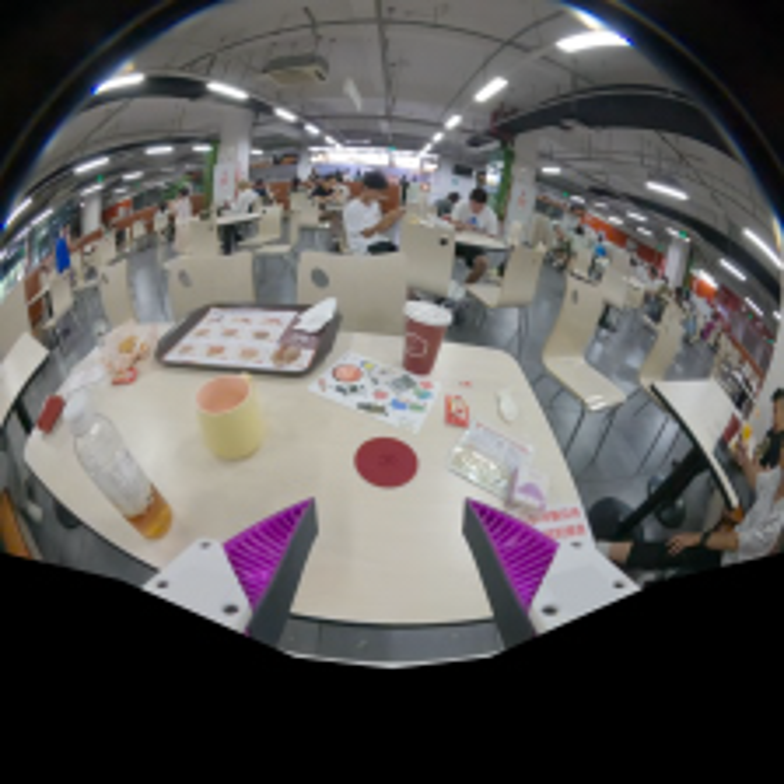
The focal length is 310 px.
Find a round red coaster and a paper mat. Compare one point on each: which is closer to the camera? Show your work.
Round red coaster: at (386, 460), depth ~ 43.9 cm
Paper mat: at (369, 386), depth ~ 57.0 cm
Comparison: 43.9 < 57.0
Closer to the camera: round red coaster
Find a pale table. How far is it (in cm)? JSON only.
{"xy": [351, 526], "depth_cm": 34.7}
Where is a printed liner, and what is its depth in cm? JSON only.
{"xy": [246, 341], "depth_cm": 62.7}
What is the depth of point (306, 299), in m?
0.910
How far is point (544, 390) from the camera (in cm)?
201.2
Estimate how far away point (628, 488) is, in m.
1.343
